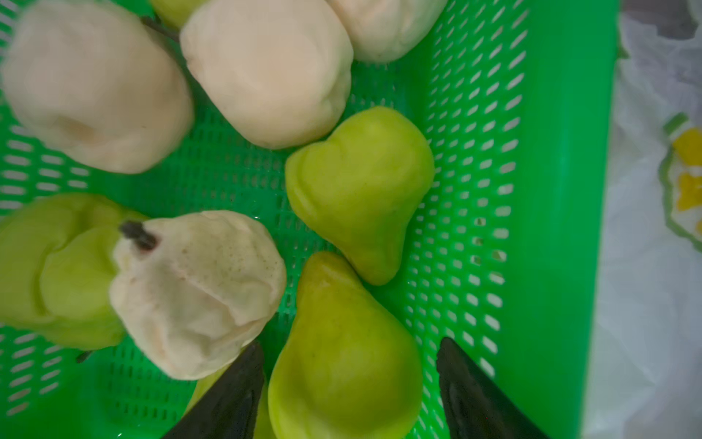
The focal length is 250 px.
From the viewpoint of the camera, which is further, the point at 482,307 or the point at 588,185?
the point at 482,307

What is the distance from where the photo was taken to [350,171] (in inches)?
4.11

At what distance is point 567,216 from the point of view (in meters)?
0.069

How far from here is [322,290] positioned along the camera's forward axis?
117 mm

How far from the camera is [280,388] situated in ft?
0.313

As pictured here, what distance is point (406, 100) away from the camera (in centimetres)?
16.1

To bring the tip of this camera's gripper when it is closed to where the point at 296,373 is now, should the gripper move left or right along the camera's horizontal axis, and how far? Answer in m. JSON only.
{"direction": "left", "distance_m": 0.021}

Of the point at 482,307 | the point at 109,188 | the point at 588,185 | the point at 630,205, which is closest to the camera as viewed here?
the point at 588,185

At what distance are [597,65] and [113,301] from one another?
0.163 metres

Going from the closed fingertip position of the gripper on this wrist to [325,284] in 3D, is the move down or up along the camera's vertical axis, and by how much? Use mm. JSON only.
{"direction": "up", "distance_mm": 19}

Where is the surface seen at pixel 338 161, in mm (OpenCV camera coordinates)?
(-4, -21, 105)

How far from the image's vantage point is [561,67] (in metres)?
0.073

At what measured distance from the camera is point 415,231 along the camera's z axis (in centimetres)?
13.6

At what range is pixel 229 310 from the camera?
0.097 metres

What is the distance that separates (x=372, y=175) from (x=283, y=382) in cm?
8.5

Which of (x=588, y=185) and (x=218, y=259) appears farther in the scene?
(x=218, y=259)

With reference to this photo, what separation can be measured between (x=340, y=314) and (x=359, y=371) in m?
0.021

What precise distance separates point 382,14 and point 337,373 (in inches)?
5.85

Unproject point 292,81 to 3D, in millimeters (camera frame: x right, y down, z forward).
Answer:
(-24, -54, 108)

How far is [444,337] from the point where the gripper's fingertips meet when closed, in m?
0.038

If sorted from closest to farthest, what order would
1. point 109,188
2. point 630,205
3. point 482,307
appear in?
point 482,307 → point 630,205 → point 109,188

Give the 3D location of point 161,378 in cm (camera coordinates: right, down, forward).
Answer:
(-12.5, 10.2, 16.4)

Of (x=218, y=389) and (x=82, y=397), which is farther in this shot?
(x=82, y=397)

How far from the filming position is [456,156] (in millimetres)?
112

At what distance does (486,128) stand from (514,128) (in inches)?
0.56

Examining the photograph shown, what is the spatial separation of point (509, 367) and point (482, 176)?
61mm

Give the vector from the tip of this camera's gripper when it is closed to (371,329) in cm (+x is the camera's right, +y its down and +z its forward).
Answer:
(0.9, -0.7, 0.6)
